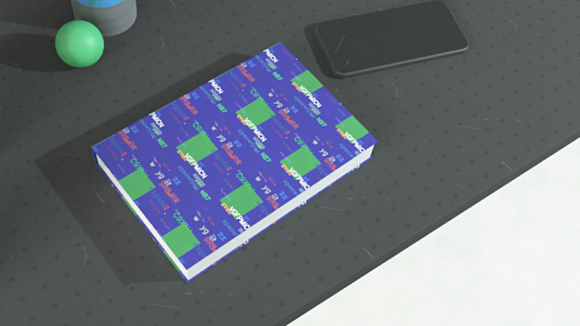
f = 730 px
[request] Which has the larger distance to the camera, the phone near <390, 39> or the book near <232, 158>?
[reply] phone
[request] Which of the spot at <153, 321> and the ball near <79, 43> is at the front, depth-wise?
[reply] spot at <153, 321>
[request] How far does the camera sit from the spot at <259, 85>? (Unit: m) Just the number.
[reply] 0.656
